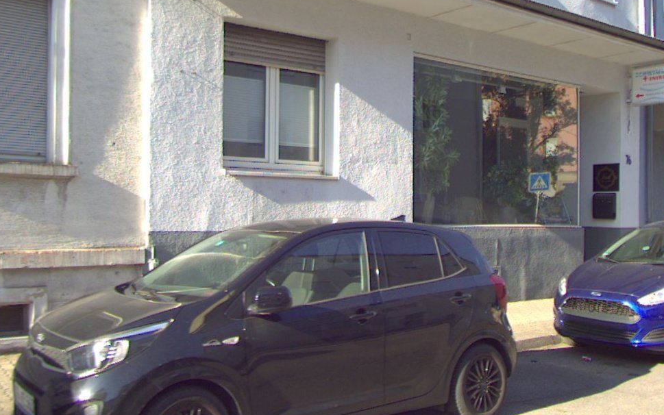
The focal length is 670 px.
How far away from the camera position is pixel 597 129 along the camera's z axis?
12.9m

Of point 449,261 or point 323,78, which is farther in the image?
point 323,78

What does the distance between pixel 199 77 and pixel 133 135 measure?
1.00 metres

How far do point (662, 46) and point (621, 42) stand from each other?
3.45 ft

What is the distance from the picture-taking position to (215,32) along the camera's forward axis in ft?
24.7

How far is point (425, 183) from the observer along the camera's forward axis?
9.95 m

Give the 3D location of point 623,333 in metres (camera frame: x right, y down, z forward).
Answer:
(2.97, 1.23, 7.10)

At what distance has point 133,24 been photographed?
23.0 ft

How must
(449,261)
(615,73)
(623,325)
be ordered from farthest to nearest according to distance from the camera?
(615,73), (623,325), (449,261)

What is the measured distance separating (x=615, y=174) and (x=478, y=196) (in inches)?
109

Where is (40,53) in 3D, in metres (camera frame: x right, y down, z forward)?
(-2.91, -1.48, 6.56)

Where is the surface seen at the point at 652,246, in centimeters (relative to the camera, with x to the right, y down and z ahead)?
(421, 48, 917)

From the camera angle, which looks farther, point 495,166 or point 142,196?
point 495,166

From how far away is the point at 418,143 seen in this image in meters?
9.63

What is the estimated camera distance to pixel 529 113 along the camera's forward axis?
13.8m

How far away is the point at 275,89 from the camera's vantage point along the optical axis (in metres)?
8.52

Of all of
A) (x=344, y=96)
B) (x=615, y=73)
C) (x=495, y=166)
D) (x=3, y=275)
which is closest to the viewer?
(x=3, y=275)

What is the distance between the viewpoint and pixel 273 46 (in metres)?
8.27

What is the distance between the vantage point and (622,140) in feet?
42.0

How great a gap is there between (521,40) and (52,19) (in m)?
7.28

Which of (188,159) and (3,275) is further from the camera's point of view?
(188,159)

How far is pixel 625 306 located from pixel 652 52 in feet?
22.3

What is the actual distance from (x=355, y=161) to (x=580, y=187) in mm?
6141
